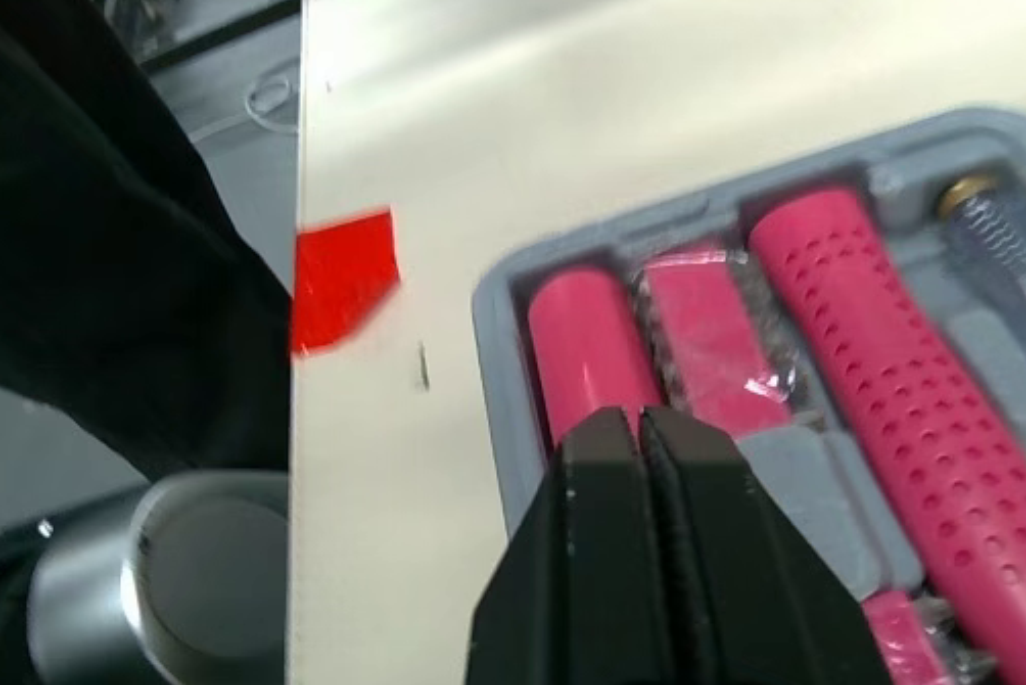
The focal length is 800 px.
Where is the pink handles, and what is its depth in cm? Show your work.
Location: (871, 403)
Endpoints: (886, 492), (1005, 424)
Span in the image = sqrt((1005 - 886)^2 + (492 - 424)^2) = 137 px
Real span: about 2.1 cm
Depth = focal length * real span / span in the image = 800 * 2.1 / 137 = 12.3 cm
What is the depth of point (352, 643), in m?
0.15
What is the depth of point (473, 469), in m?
0.16
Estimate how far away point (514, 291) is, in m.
0.17
